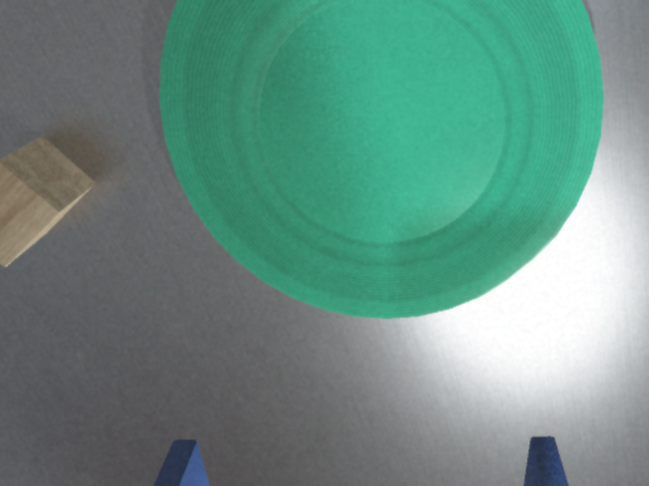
Prompt: If the jaws kept going straight ahead, would they pass within 2.5 centimeters of the plate @ [382, 141]?
(A) Yes
(B) No
Response: A

Prompt: Does the block @ [34, 195] appear on the left or right relative to the tool tip?
(A) right
(B) left
Response: B

Prompt: What is the current distance between the fingertips and the surface at [554, 224]?
(A) 28.8 centimeters
(B) 45.9 centimeters
Response: A

Prompt: what's the side-to-side gap from the fingers to the surface at [113, 244]
(A) right 19.9 centimeters
(B) left 19.9 centimeters
Response: B

Prompt: Checking: how far is the block @ [34, 195] from my camera right now?
(A) 23.9 centimeters
(B) 34.8 centimeters
Response: B

Prompt: Left or right: where is the surface at [26, 219] relative to the jaws?
(A) left
(B) right
Response: A

Prompt: How far must the jaws travel forward to reach the level of the surface at [26, 219]?
(A) 23.5 centimeters
(B) 11.3 centimeters
(C) 5.4 centimeters
Response: A

